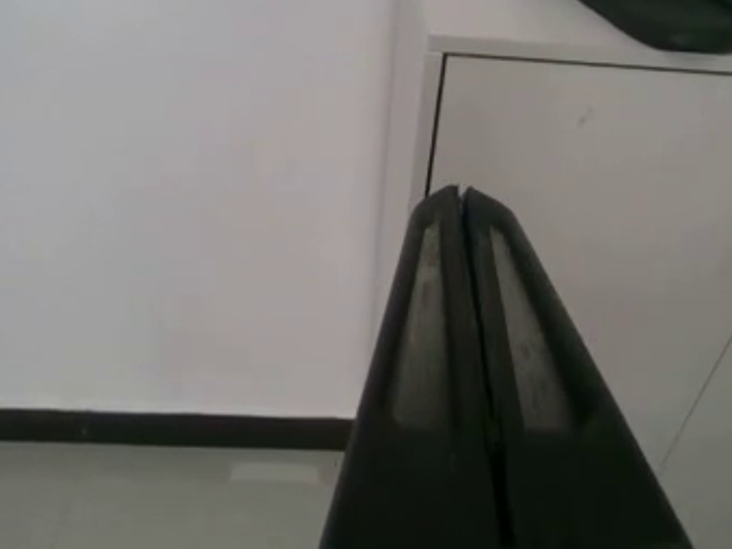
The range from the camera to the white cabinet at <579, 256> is 43.2 cm.
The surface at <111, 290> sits 79.7 cm from the camera.
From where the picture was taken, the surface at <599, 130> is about 37.3 cm away.
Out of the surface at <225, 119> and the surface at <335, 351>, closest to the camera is the surface at <225, 119>.
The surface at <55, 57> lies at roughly 62.4 cm from the camera.
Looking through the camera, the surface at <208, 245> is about 75.8 cm away.
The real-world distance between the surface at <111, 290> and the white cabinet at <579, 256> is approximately 55.5 cm.
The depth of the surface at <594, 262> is 43.7 cm.
